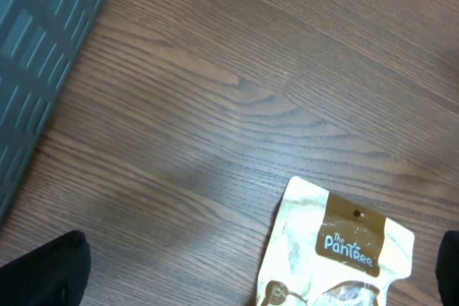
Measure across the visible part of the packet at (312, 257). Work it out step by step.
True size ~ 12.7 cm
Opposite edges: (268, 243), (390, 284)
Size in pixels = sqrt((390 - 268)**2 + (284 - 243)**2) = 129 px
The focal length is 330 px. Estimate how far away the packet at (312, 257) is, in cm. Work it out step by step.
Depth = focal length * true size / size in pixels = 330 * 12.7 / 129 = 32.5 cm
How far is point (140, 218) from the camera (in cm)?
30.5
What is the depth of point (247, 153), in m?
0.332
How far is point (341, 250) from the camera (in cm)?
31.7
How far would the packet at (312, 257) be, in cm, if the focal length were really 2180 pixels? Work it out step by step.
Depth = focal length * true size / size in pixels = 2180 * 12.7 / 129 = 214.6 cm
